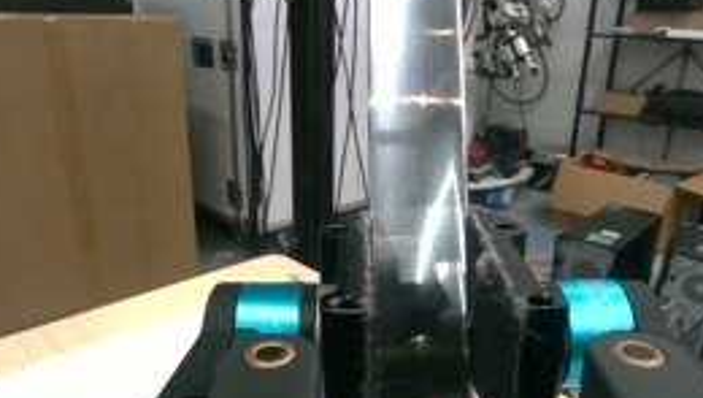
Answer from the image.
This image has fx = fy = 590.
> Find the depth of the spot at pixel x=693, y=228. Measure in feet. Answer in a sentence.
It's 5.5ft away.
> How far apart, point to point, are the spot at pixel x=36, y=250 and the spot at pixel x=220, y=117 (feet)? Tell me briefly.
2.6ft or so.
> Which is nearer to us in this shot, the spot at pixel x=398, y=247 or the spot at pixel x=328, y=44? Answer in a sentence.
The spot at pixel x=398, y=247 is in front.
